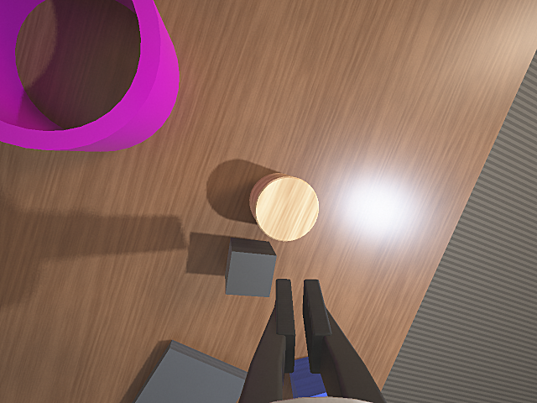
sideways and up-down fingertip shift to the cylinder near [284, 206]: Left by 0.5 centimeters and up by 2.7 centimeters
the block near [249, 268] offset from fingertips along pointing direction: 3.4 centimeters
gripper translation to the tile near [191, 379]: Left by 6.6 centimeters, down by 9.5 centimeters and forward by 3.0 centimeters
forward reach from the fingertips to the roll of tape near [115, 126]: 1.6 centimeters
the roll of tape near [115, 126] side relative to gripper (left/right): Left
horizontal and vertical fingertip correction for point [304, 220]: Right by 0.7 centimeters and up by 1.9 centimeters
